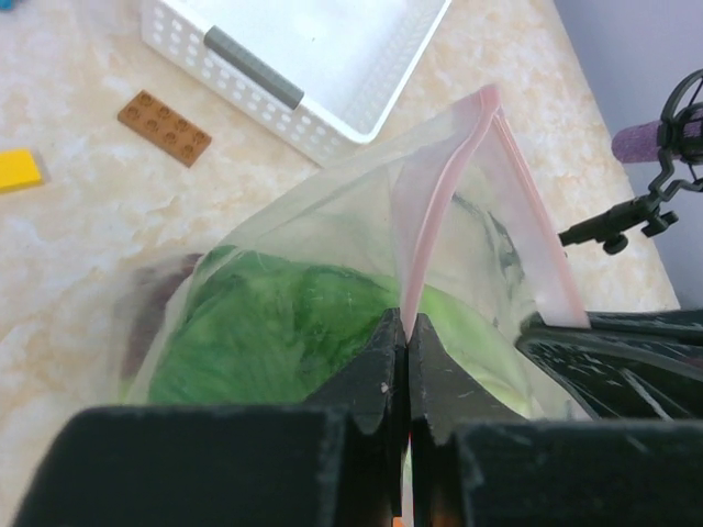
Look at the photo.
[request] Kindly provide the distance between the white basket at (x=309, y=60) and the brown block at (x=146, y=115). Report lengths in centimeters. Number only.
[reply] 17.4
[request] the brown block at (x=146, y=115) how wide
Report lengths in centimeters. Number only.
[reply] 3.2
[request] Which is farther away in this picture, the brown block at (x=146, y=115) or the white basket at (x=309, y=60)?
[reply] white basket
